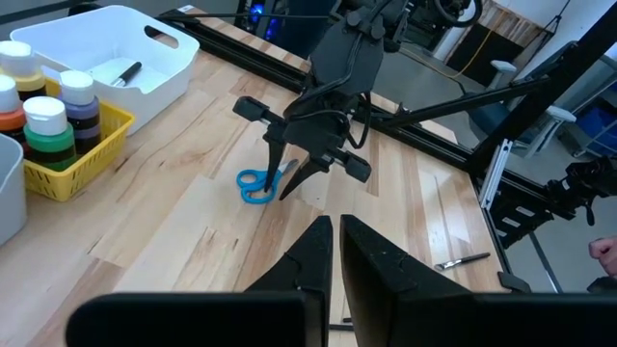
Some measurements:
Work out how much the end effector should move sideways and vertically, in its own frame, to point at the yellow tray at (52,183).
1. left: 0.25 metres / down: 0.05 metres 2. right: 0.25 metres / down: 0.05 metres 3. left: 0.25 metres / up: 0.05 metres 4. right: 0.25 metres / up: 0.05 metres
1.

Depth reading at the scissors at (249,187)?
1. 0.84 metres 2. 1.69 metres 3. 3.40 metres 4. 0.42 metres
4.

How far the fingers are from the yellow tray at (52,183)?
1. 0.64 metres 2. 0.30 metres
2.

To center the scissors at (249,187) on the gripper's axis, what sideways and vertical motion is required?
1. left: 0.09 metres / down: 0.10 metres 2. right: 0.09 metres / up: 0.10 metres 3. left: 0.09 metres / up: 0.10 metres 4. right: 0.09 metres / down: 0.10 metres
1.

